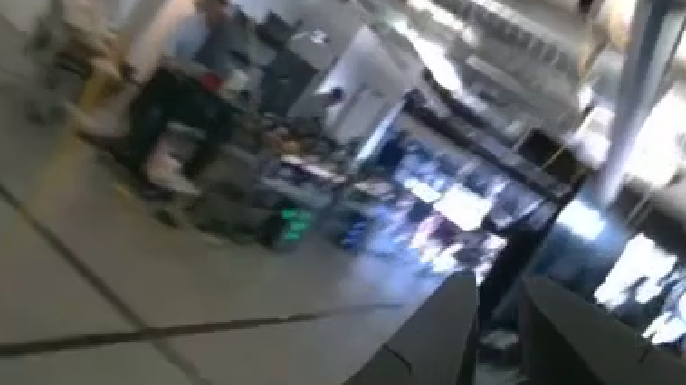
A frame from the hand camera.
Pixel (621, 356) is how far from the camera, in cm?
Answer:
Pixel (621, 356) sits about 6.7 centimetres away.
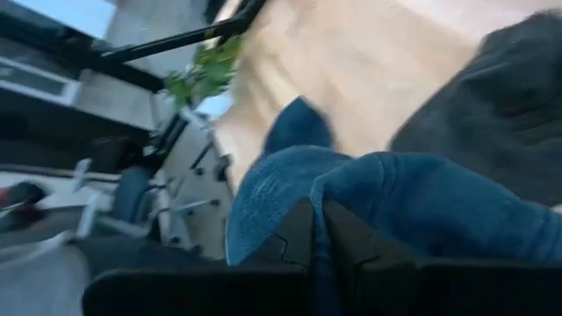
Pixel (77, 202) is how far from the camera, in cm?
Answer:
Pixel (77, 202) sits about 199.7 centimetres away.
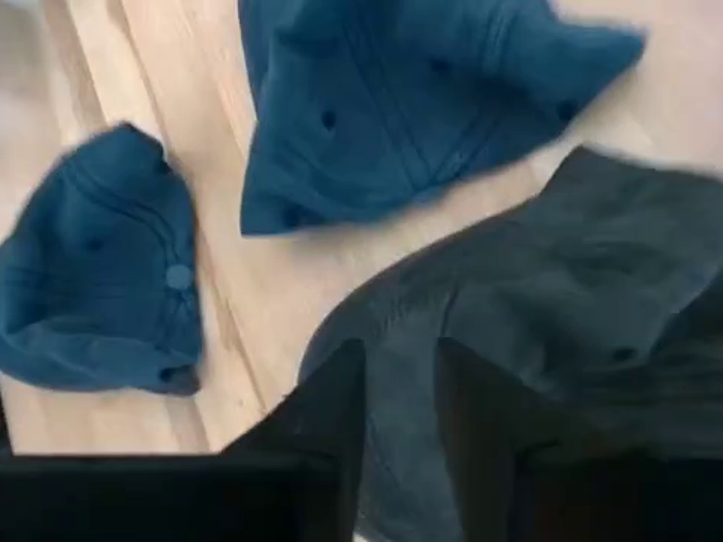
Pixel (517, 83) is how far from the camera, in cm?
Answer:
Pixel (517, 83) sits about 20.6 centimetres away.
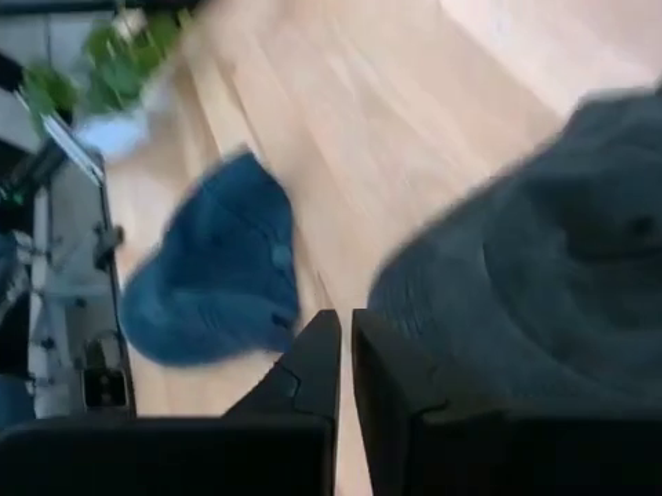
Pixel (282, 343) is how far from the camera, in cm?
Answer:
Pixel (282, 343) sits about 31.9 centimetres away.
